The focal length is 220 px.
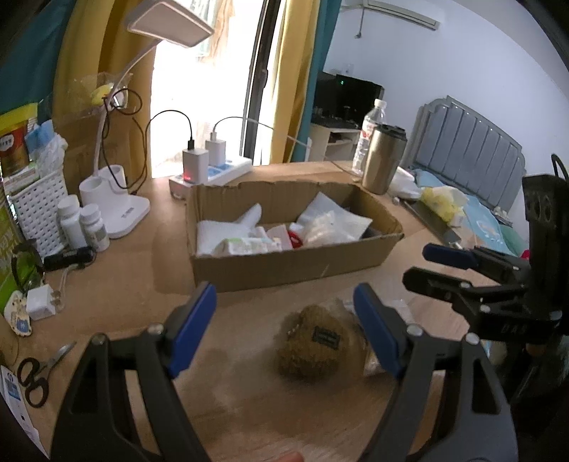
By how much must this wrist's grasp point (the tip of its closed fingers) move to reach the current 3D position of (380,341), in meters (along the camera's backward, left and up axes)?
(0.056, -0.040, -0.011)

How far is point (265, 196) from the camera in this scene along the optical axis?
0.996 ft

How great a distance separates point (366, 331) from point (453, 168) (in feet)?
8.118

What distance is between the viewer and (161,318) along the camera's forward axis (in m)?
0.182

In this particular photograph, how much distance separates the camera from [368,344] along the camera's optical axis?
0.193m

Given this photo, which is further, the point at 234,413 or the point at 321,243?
the point at 321,243

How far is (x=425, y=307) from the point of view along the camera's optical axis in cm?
24.1

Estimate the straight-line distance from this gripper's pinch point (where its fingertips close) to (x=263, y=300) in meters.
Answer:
0.107

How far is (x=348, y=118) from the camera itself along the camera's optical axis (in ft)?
5.624

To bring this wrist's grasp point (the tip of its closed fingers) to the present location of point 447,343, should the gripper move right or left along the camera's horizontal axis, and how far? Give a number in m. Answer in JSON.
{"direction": "right", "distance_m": 0.066}

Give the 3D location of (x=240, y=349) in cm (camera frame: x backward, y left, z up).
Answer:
(-17.7, 3.9, -11.2)

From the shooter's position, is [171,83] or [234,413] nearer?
[234,413]

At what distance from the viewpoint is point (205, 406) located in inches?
4.96

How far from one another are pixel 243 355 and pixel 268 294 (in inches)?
3.06

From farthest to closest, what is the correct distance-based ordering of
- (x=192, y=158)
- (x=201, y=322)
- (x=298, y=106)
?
(x=298, y=106), (x=192, y=158), (x=201, y=322)

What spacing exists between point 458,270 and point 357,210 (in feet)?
0.791

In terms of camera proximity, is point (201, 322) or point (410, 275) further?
point (410, 275)

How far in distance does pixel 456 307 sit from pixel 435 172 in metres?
2.340

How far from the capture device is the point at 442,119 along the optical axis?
1514 millimetres

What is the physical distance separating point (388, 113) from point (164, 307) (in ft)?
7.638

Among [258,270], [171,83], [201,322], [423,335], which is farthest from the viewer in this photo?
[171,83]

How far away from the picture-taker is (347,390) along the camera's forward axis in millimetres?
154

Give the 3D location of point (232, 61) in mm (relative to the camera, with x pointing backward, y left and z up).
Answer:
(-1220, 370, 1232)

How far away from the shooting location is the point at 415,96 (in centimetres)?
155.9

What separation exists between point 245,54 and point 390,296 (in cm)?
170.2

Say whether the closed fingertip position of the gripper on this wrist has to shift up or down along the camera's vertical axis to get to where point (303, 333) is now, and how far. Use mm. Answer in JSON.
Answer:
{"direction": "down", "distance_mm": 57}

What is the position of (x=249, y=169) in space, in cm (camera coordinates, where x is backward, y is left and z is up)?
(-48.9, 7.6, 13.9)
